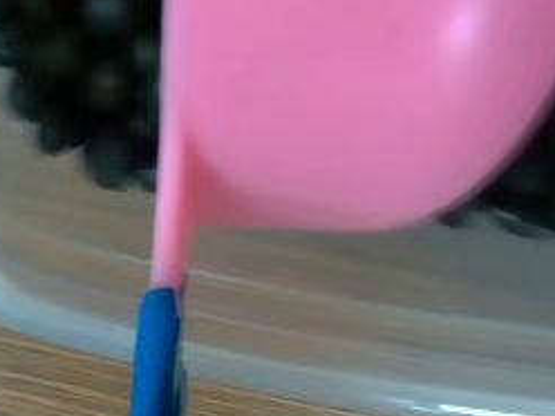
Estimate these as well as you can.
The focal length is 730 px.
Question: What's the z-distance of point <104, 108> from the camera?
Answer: Roughly 11.4 cm

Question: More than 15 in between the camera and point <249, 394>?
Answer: Nope

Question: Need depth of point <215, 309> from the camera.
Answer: Roughly 15.7 cm

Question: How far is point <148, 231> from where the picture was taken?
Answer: Roughly 15.1 cm

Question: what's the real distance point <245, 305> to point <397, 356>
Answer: Roughly 3.5 cm

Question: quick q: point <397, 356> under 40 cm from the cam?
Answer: Yep

